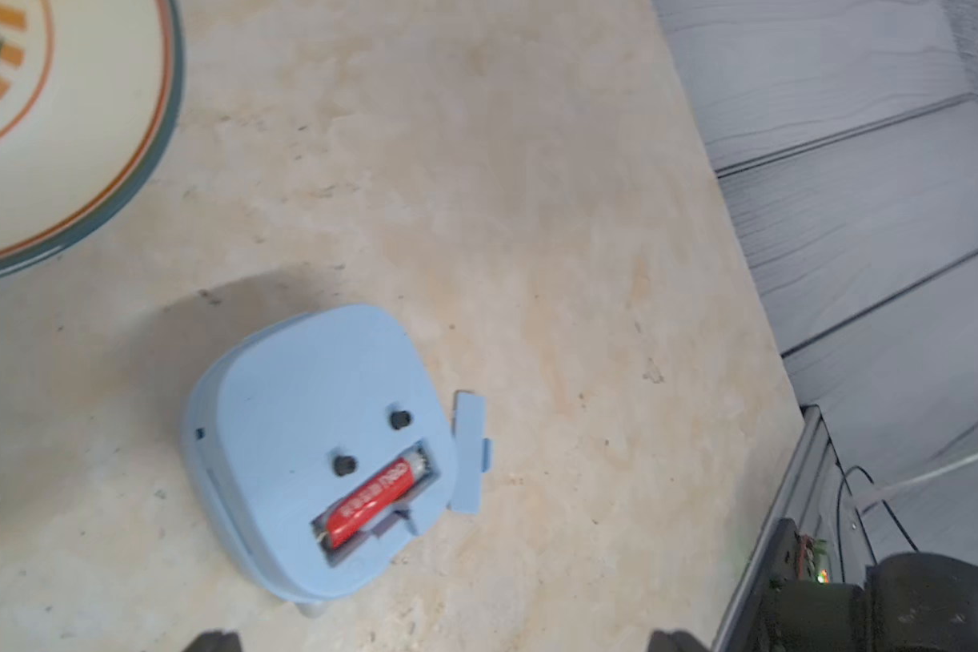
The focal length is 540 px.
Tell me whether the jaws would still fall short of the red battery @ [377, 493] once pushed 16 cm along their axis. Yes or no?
No.
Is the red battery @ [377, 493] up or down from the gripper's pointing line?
Down.
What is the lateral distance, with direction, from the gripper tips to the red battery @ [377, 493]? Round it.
2 cm to the left.
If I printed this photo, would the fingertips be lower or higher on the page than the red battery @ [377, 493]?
Lower.
